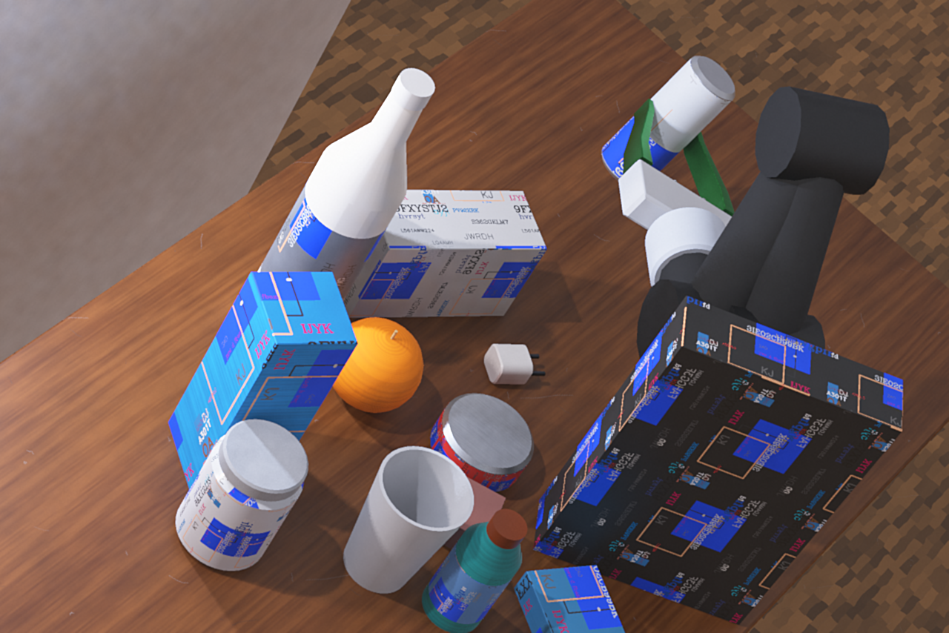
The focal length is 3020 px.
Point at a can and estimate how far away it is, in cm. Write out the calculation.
Position in the image: (484, 439)
Endpoints: (444, 410), (525, 467)
Apparent size = √((525 − 444)² + (467 − 410)²) = 99 px
Actual size ≈ 8.4 cm
Distance = focal length × actual size ÷ apparent size = 3020 × 8.4 ÷ 99 = 256.2 cm
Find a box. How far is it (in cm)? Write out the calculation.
Position in the image: (718, 461)
Endpoints: (617, 392), (814, 534)
Apparent size = √((814 − 617)² + (534 − 392)²) = 243 px
Actual size ≈ 20.4 cm
Distance = focal length × actual size ÷ apparent size = 3020 × 20.4 ÷ 243 = 253.5 cm
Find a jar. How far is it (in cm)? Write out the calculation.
Position in the image: (242, 495)
Endpoints: (203, 563), (282, 427)
Apparent size = √((282 − 203)² + (563 − 427)²) = 157 px
Actual size ≈ 12.8 cm
Distance = focal length × actual size ÷ apparent size = 3020 × 12.8 ÷ 157 = 246.2 cm
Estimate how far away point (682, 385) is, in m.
2.383
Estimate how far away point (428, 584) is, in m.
2.467
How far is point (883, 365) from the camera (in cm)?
287.4
